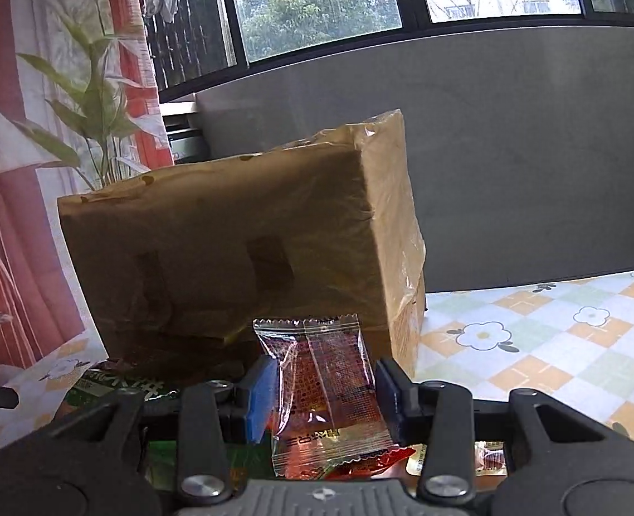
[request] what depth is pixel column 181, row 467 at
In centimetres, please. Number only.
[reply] 6.1
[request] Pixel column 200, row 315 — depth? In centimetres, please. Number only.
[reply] 30.4
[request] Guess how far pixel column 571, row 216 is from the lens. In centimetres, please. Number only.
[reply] 139.7
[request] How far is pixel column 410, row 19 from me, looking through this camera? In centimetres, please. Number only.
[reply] 141.5
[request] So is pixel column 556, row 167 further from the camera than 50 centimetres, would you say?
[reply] yes
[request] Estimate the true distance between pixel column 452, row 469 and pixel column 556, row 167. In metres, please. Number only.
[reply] 1.598
